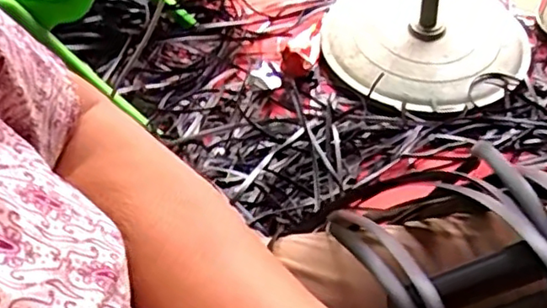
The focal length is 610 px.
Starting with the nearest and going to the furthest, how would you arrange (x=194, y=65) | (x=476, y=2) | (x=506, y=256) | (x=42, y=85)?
(x=506, y=256), (x=42, y=85), (x=194, y=65), (x=476, y=2)

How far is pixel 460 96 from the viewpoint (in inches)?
45.07

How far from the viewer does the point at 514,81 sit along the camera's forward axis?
1143mm

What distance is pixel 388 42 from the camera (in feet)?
4.035

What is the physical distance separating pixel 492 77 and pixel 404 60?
0.174 meters

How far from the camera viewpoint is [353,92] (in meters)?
1.189

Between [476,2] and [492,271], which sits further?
[476,2]

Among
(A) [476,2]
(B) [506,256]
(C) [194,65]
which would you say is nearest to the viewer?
(B) [506,256]

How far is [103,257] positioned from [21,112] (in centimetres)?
8.1

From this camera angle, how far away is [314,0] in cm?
144.7

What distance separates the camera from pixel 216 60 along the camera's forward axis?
4.119 ft

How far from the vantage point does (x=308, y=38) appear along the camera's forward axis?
4.127ft

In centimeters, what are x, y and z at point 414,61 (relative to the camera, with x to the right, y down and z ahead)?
(28.1, -18.4, 119.7)

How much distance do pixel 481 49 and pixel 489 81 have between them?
0.279ft

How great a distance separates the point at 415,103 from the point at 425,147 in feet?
0.328

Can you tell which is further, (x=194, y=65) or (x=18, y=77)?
(x=194, y=65)

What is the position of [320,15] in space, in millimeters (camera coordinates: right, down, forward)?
(110, -308, 1379)

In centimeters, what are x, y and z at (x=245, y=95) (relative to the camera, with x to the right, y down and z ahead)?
(-4.9, -11.3, 121.4)

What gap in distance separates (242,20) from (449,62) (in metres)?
0.447

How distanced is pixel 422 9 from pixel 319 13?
0.246m

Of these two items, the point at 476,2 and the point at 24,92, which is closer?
the point at 24,92

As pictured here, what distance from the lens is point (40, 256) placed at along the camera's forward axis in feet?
0.676

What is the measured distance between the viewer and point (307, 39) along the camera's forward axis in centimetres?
126.3
